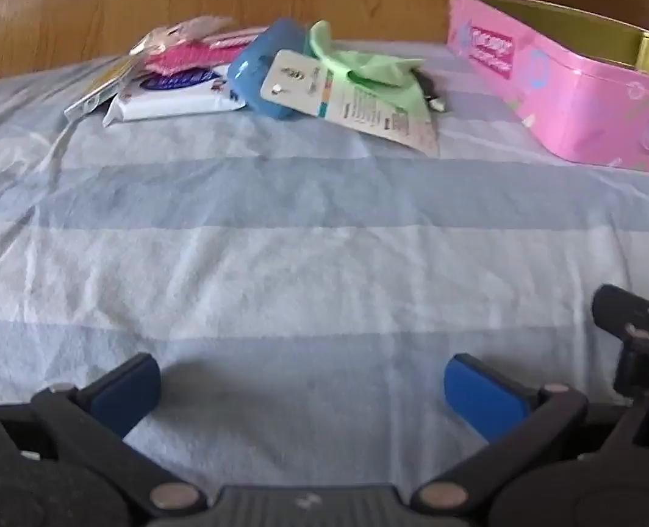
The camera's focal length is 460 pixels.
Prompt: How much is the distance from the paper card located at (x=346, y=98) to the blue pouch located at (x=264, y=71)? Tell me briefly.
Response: 5.2 cm or so.

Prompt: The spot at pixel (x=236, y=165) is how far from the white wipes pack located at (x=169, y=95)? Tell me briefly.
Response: Around 8.7 cm, point to point.

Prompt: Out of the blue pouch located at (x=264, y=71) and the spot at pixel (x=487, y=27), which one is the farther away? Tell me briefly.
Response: The spot at pixel (x=487, y=27) is deeper.

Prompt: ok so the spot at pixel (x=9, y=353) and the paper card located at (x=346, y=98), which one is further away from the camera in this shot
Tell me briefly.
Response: The paper card located at (x=346, y=98), by depth.

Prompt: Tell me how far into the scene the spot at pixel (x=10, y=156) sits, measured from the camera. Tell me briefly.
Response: Somewhere near 23.9 cm.

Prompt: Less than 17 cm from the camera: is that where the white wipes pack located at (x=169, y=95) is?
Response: No.

